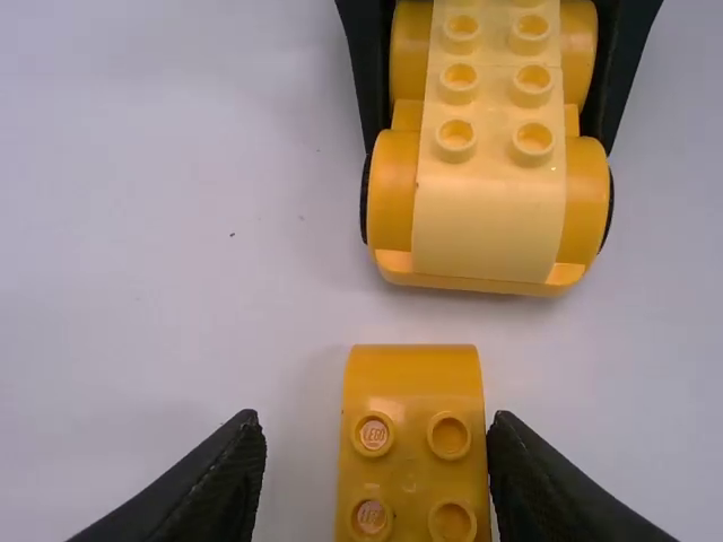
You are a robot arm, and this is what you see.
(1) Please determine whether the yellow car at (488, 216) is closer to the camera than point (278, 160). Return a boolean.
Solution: True
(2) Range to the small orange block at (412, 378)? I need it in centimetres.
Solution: Around 9.5 cm.
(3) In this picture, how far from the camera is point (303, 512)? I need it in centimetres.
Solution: Around 11.1 cm.
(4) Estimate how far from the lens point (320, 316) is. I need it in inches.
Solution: Around 5.1 in.
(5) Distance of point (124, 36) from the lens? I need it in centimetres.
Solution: Around 18.8 cm.
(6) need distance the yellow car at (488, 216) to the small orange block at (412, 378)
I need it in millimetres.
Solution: Around 40 mm.
